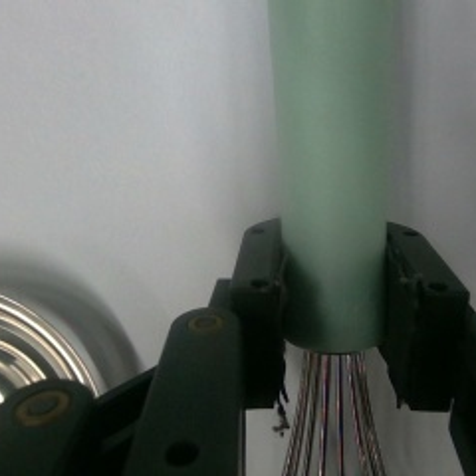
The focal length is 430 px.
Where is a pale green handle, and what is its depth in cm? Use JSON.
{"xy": [332, 36], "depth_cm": 7.3}
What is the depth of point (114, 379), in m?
0.12
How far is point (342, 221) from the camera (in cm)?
8.1
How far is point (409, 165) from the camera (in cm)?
10.9
